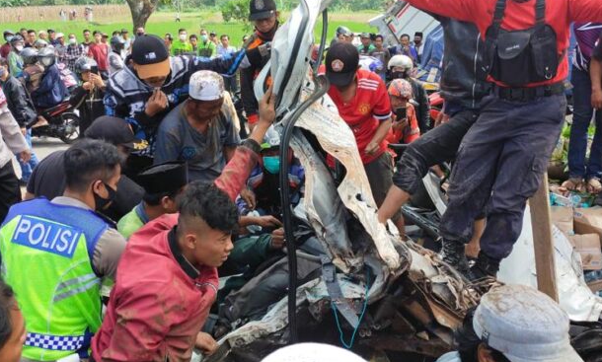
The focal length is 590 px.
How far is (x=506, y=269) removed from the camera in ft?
11.7

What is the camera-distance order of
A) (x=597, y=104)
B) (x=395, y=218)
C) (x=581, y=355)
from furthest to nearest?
(x=597, y=104), (x=395, y=218), (x=581, y=355)

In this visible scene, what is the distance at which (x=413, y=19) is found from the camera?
11.0m

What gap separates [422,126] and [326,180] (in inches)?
180

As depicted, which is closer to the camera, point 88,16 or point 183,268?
point 183,268

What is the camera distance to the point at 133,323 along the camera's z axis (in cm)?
190

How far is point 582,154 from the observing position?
5279 millimetres

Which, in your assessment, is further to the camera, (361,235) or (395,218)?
(395,218)

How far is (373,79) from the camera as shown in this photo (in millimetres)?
4560

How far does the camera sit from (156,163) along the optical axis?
3.64 metres

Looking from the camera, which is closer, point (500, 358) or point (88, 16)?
point (500, 358)

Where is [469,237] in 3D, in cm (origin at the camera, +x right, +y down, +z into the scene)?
(94, 31, 329)

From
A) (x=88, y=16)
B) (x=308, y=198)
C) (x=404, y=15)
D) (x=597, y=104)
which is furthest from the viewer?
(x=88, y=16)

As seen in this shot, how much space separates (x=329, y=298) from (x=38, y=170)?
187 cm

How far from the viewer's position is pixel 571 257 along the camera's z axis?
12.8 ft

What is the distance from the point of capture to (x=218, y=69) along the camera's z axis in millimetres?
4465

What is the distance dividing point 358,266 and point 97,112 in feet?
15.3

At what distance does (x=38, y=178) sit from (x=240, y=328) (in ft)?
4.93

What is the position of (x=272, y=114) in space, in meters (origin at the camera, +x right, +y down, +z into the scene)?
(-0.12, -0.29, 2.57)

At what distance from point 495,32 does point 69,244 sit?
2.31 meters

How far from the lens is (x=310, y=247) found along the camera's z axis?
3107 millimetres

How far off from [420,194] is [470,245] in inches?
26.6

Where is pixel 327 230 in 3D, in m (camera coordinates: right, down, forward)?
(0.10, 0.20, 2.35)
